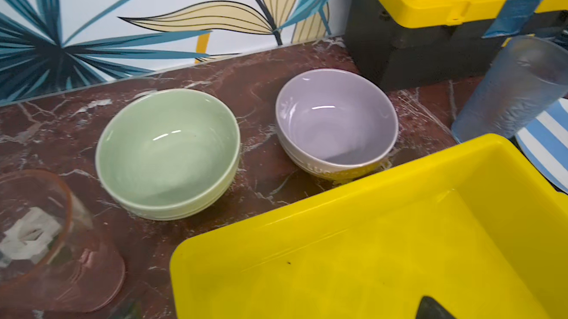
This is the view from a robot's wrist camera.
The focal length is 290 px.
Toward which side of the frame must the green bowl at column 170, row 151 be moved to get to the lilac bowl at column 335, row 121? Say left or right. right
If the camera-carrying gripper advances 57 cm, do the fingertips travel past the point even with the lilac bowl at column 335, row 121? yes
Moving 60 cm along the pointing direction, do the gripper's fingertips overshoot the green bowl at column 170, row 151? yes
